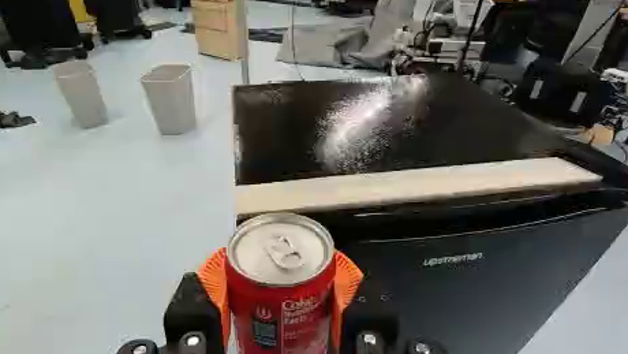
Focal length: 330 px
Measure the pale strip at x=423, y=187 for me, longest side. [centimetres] 43.0 centimetres
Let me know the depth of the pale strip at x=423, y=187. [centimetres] 37.4 centimetres
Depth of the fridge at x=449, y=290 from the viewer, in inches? 16.2 inches
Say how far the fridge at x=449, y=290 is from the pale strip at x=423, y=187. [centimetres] 14.1 centimetres
